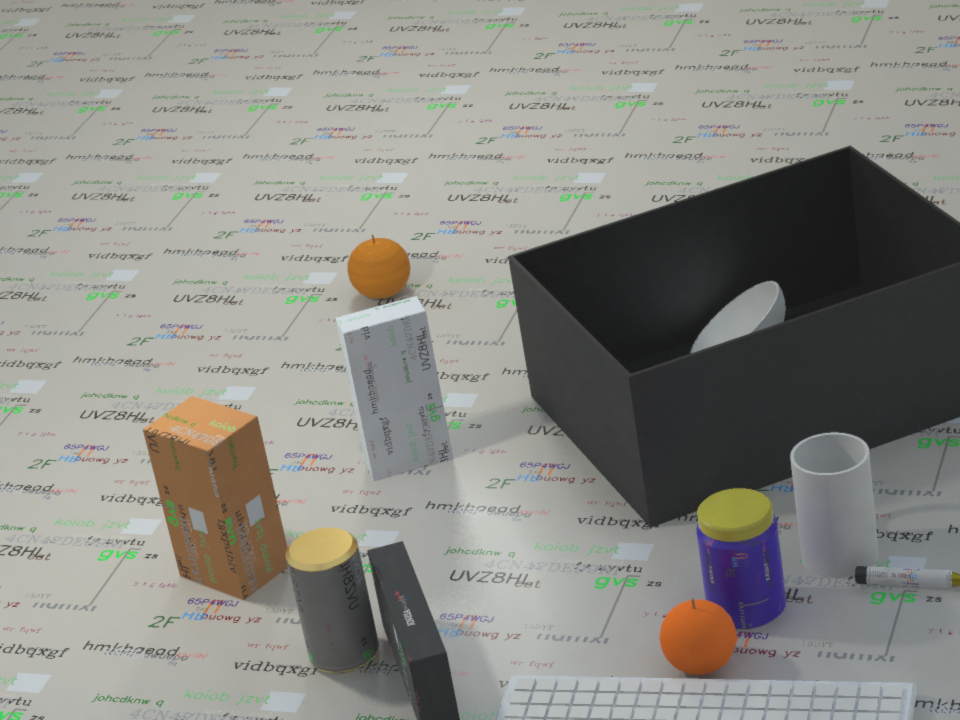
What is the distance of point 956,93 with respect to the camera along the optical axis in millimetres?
3239

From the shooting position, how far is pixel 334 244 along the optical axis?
10.299 feet

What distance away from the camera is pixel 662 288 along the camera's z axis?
9.030ft

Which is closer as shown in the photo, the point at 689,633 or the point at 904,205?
the point at 689,633

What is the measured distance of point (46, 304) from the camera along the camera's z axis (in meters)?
3.118

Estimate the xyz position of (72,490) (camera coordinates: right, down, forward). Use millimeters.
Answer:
(-429, 137, 2730)

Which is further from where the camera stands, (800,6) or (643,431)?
(800,6)

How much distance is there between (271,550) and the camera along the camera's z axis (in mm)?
2515

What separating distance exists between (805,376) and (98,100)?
1.481 m

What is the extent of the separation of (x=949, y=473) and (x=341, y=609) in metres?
0.613

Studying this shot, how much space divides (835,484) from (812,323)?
20.3 centimetres

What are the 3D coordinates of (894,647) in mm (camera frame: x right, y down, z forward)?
(365, 253, 2280)

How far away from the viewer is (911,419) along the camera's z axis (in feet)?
8.422

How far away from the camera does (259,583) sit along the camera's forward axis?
2.512 m

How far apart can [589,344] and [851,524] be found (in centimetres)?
31.9

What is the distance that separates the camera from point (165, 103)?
3.601 meters

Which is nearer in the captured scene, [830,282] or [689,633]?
[689,633]
